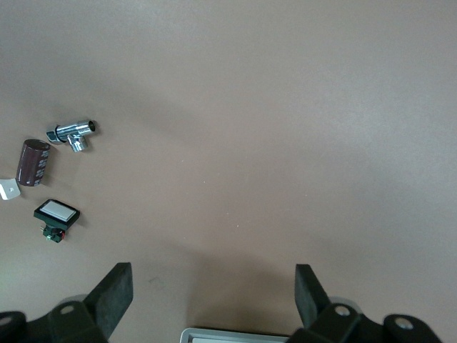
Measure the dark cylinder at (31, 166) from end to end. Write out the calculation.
Actual size ≈ 6.5 cm
Edge pixels: (27, 185), (38, 140)
Size in pixels = √((38 - 27)² + (185 - 140)²) = 46 px
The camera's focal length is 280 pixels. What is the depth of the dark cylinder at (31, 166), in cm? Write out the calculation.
Depth = focal length × actual size / size in pixels = 280 × 6.5 / 46 = 39.6 cm
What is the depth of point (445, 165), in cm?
37.5
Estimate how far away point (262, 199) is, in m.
0.402
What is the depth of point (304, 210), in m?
0.406
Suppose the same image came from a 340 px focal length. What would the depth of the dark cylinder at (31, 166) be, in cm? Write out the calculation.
Depth = focal length × actual size / size in pixels = 340 × 6.5 / 46 = 48.0 cm
